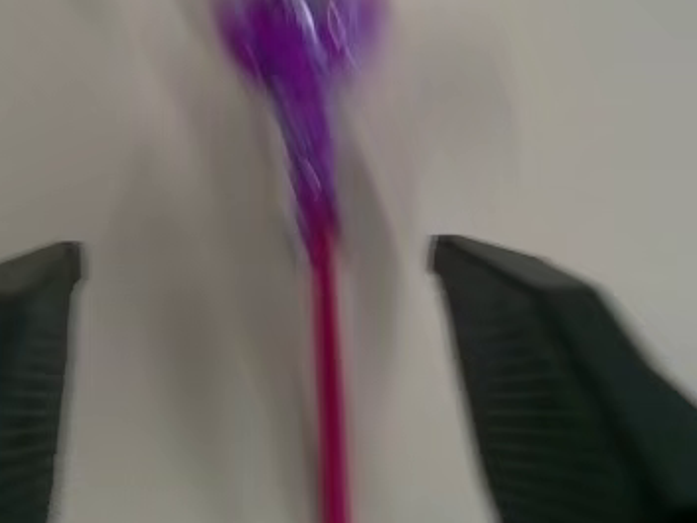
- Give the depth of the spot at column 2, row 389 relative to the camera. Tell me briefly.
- Depth: 2.6 in.
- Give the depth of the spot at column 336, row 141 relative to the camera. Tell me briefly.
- Depth: 4.9 in.
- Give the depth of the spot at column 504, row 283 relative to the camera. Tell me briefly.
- Depth: 3.4 in.
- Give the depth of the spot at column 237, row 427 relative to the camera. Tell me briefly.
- Depth: 4.6 in.
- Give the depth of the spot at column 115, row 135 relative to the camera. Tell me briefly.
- Depth: 4.7 in.
